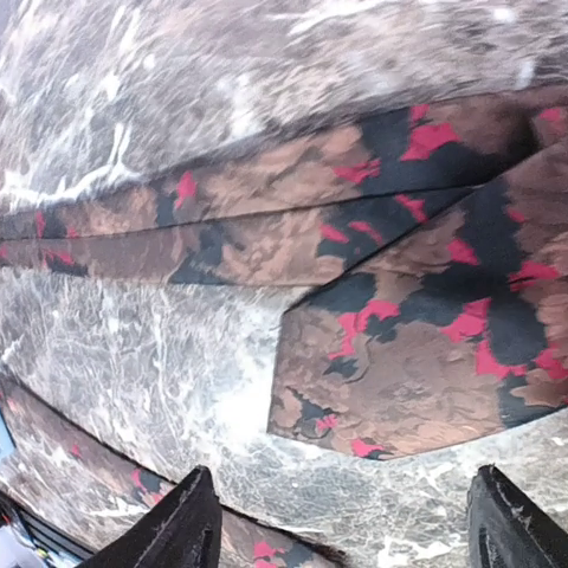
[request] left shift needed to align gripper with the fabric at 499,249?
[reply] No
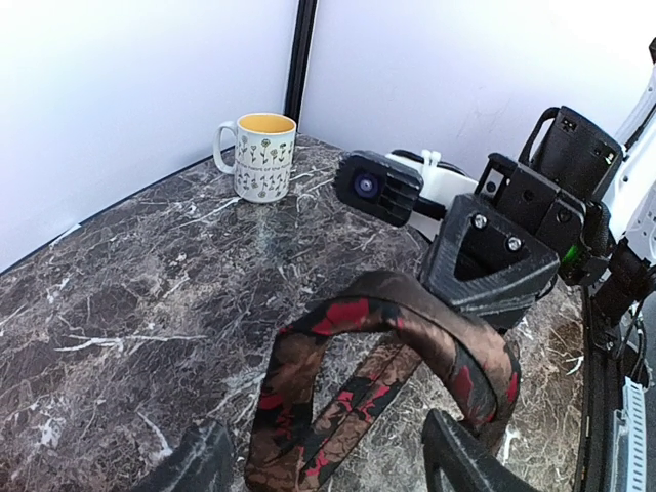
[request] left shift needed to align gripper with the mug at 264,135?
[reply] Yes
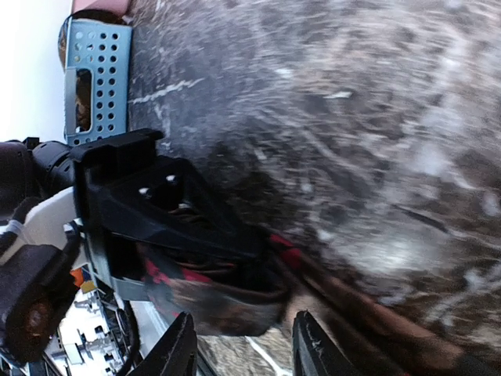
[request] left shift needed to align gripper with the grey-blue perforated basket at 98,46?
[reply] Yes
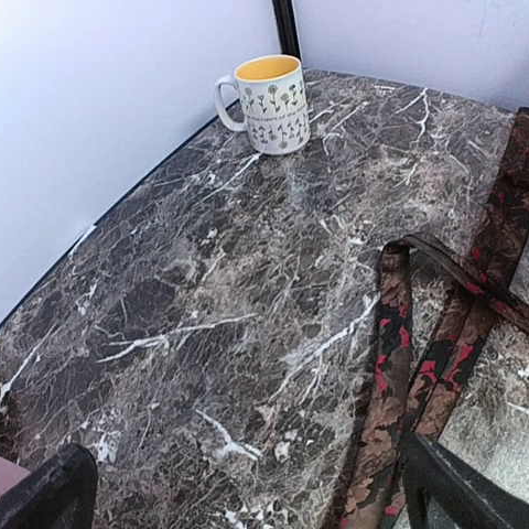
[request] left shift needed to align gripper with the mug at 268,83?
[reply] No
